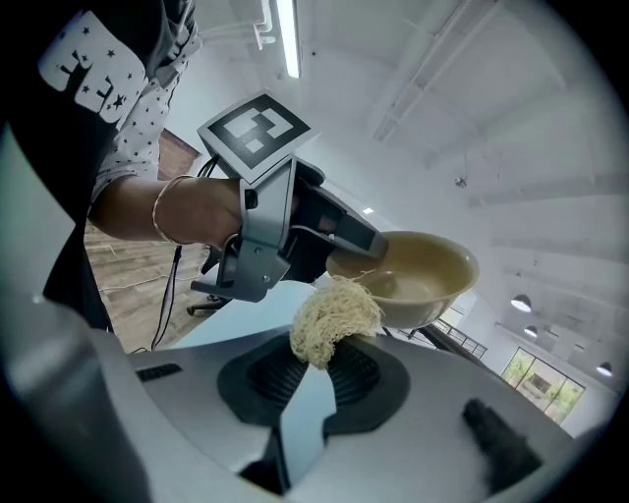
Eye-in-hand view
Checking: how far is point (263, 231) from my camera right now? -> 111 millimetres from the camera.
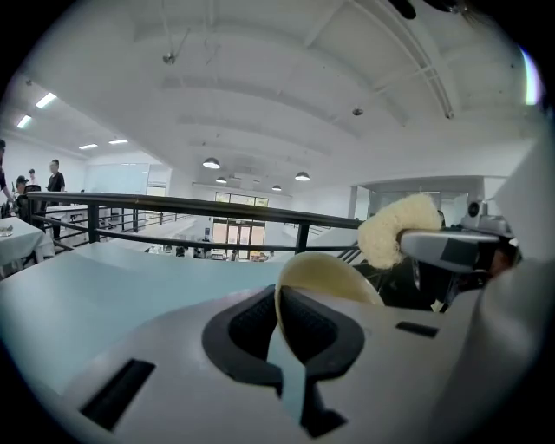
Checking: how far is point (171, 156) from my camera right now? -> 3508 millimetres from the camera.
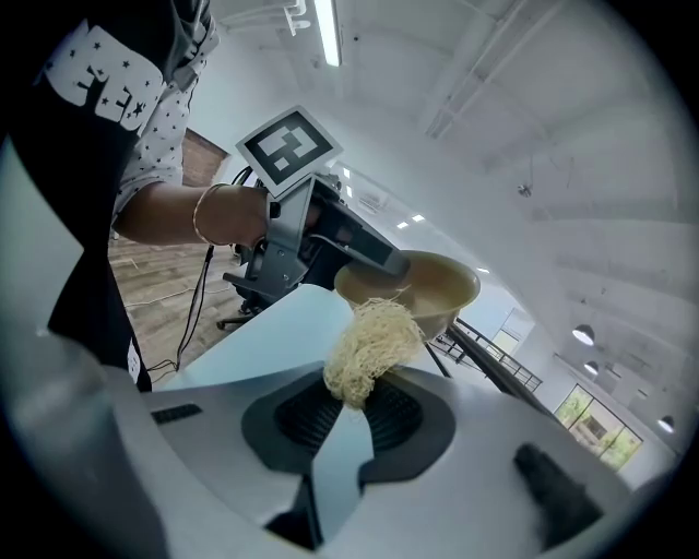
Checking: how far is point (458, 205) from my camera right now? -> 2575 millimetres from the camera.
